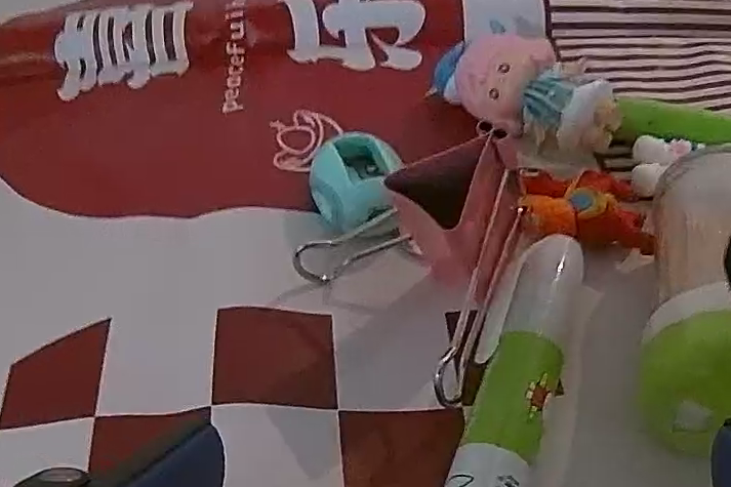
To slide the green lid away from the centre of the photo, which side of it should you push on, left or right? left
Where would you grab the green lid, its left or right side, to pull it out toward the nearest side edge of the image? right
